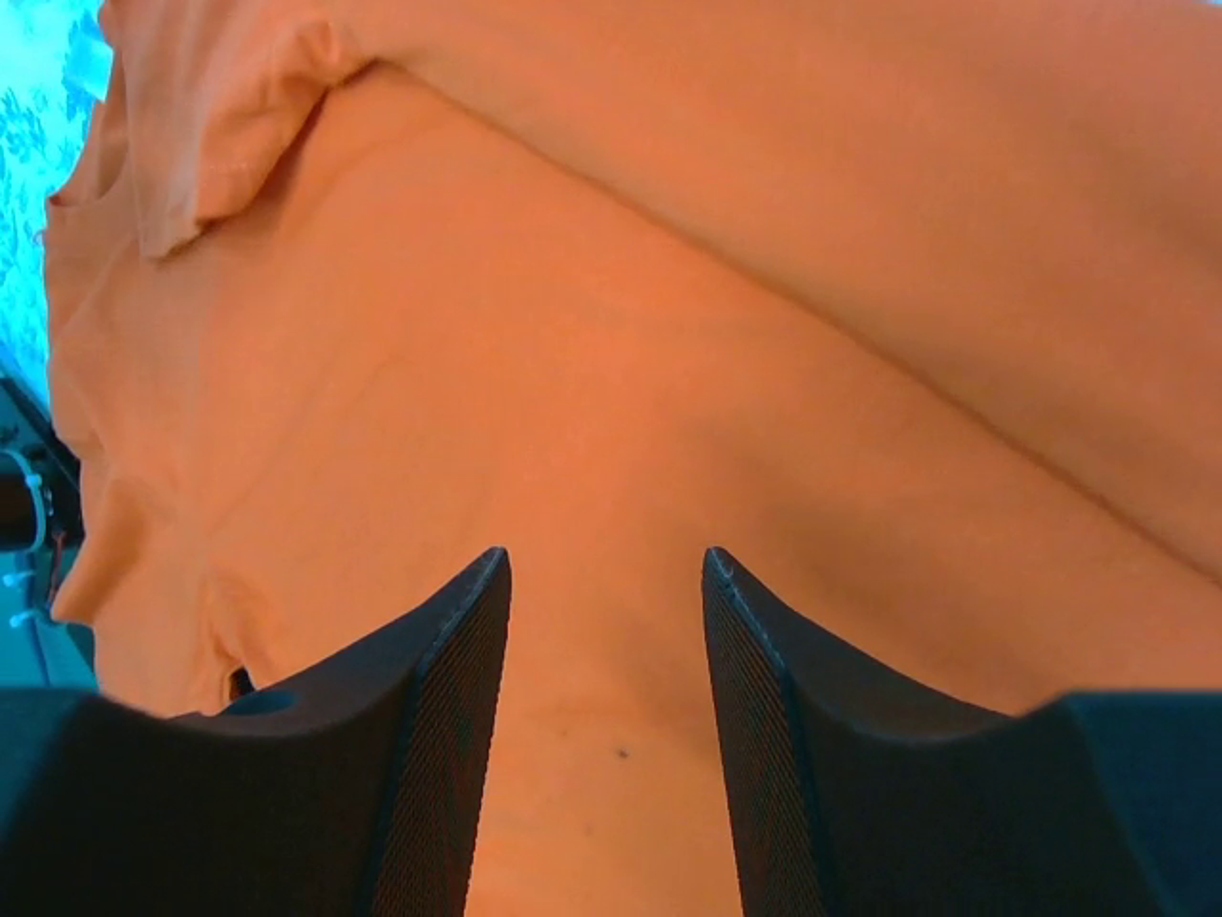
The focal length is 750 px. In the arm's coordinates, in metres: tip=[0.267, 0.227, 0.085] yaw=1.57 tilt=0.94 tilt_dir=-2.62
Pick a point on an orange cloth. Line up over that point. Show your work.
Orange cloth: pixel (833, 291)
Going straight down, the gripper lands at: (751, 516)
Error right in the picture ≈ 0.022 m
Error up in the picture ≈ 0.059 m
Picture right, in the arm's axes = (cos(yaw), sin(yaw)) = (cos(1.57), sin(1.57)) = (0.001, 1.000)
Picture up, in the arm's axes = (-sin(yaw), cos(yaw)) = (-1.000, 0.001)
Move = error right × picture right + error up × picture up = 0.022 × (0.001, 1.000) + 0.059 × (-1.000, 0.001) = (-0.059, 0.022) m
Target = tip + move = (0.267, 0.227) + (-0.059, 0.022) = (0.208, 0.249) m
Distance to move = √((-0.059)² + 0.022²) = 0.063 m
Lined up already (within 0.02 m)? 0.063 ≥ 0.02, so no
